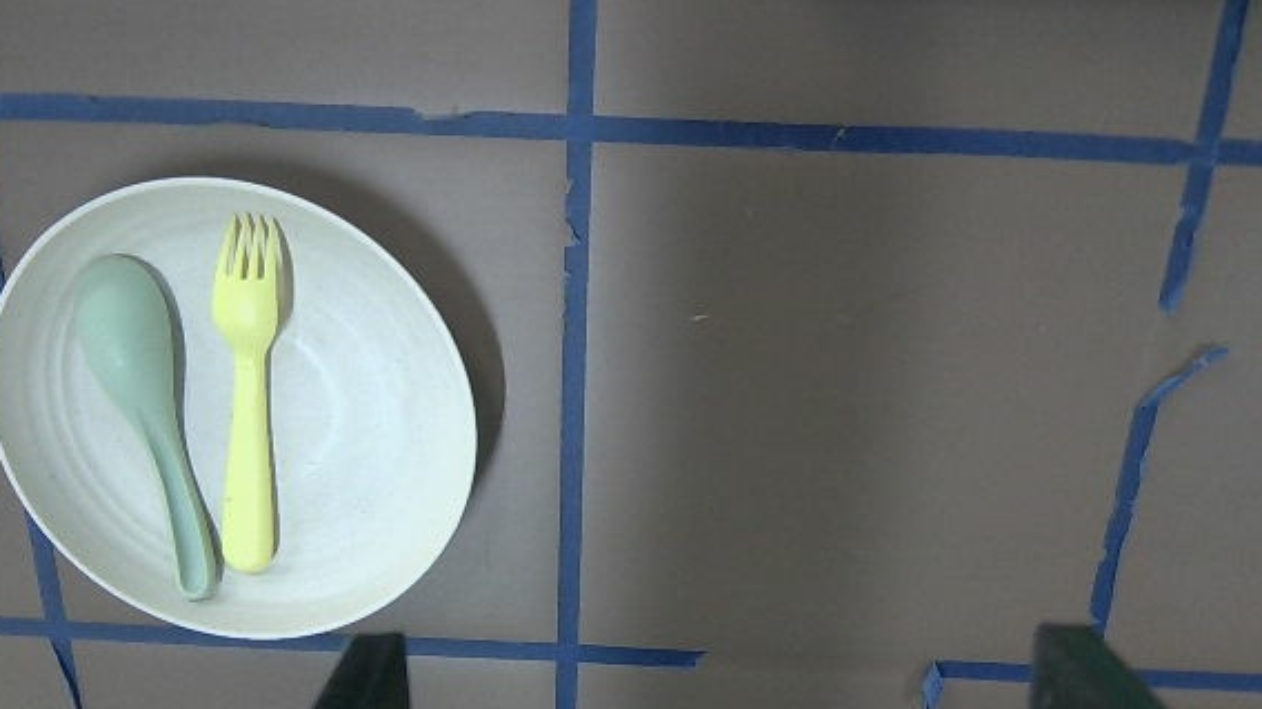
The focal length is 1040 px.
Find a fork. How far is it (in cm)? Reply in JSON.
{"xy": [252, 256], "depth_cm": 41.1}
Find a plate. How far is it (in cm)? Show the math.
Pixel: (369, 394)
Endpoints: (229, 181), (229, 634)
Size in the image = 634 - 181 = 453 px
Actual size: about 19.7 cm
Depth = focal length * actual size / size in the image = 1040 * 19.7 / 453 = 45.2 cm
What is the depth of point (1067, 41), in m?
0.386
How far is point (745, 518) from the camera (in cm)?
45.7
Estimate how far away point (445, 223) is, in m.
0.417
